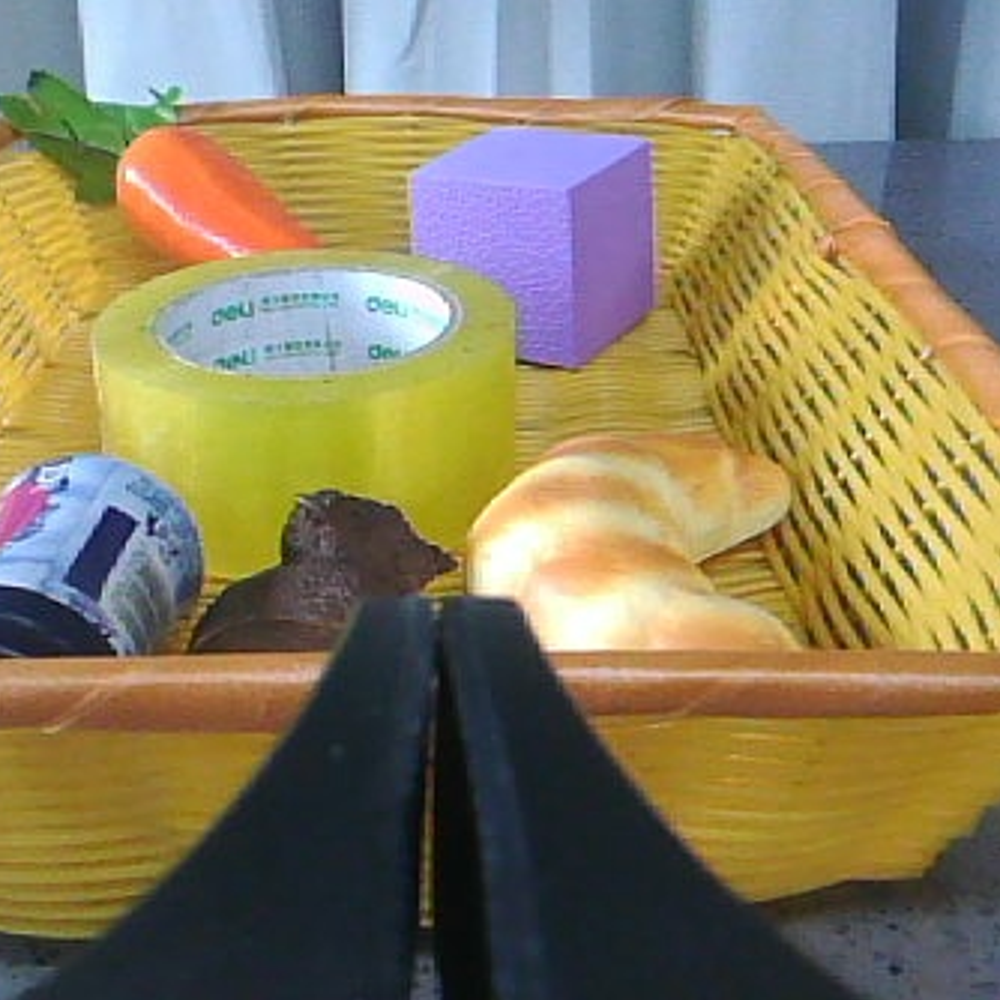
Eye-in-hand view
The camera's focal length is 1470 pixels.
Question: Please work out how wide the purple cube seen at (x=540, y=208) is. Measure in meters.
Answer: 0.080 m.

